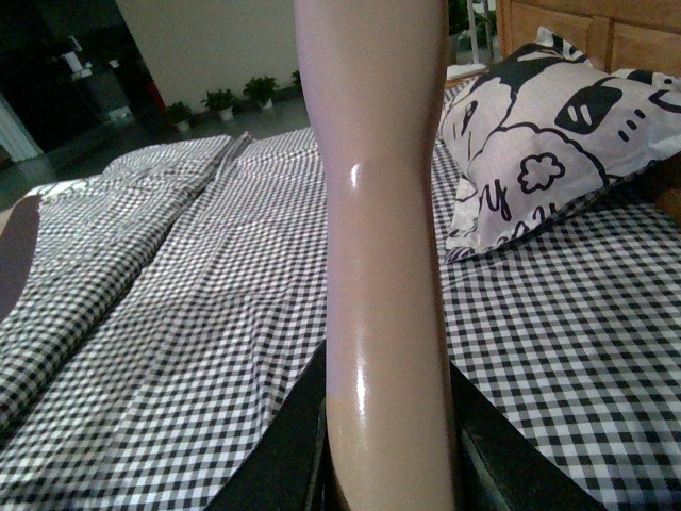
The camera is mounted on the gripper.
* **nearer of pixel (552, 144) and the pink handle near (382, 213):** pink handle near (382, 213)
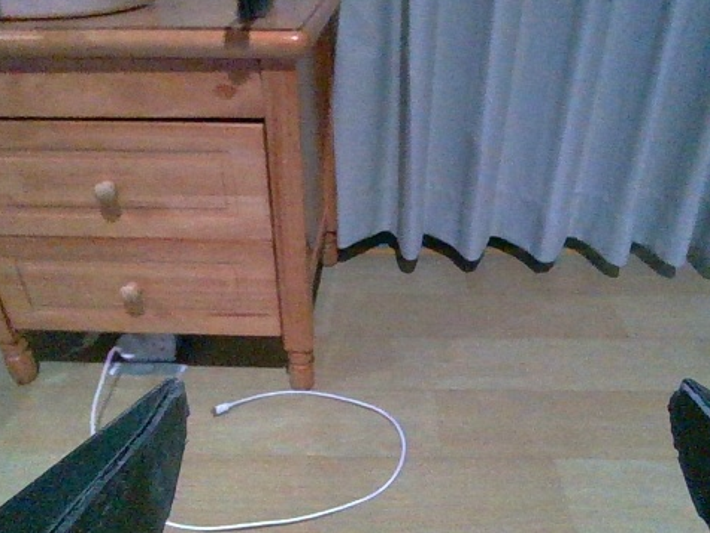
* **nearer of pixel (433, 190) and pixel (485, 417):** pixel (485, 417)
